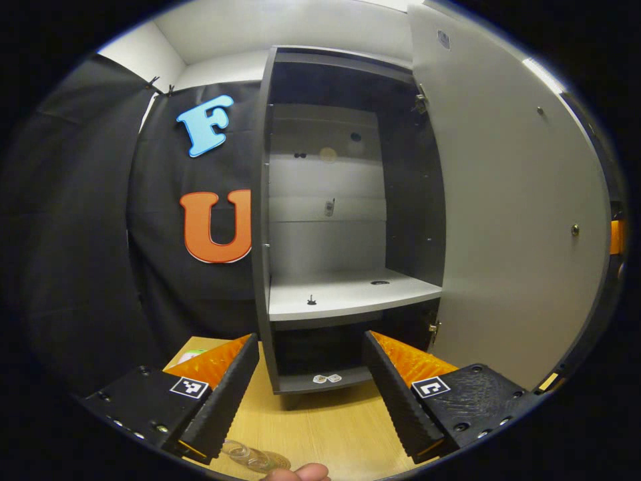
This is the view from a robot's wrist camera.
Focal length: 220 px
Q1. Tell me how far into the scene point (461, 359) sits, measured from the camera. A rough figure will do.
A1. 0.29 m

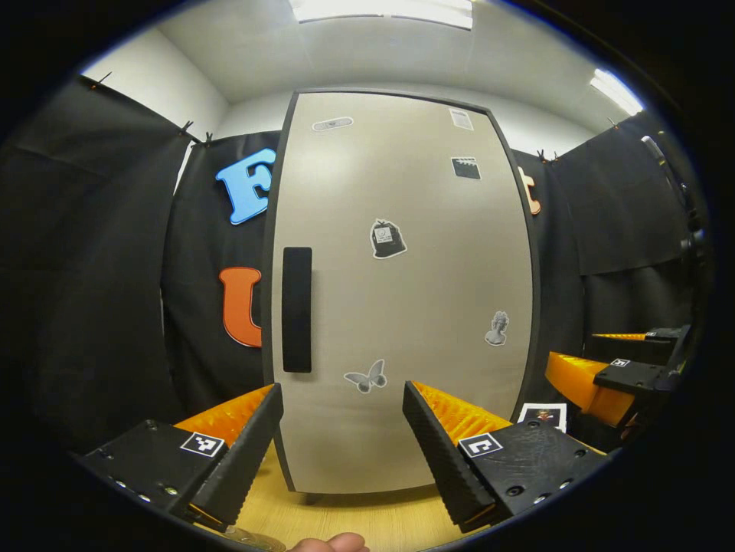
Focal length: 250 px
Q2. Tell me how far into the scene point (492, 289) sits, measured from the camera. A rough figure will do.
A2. 0.30 m

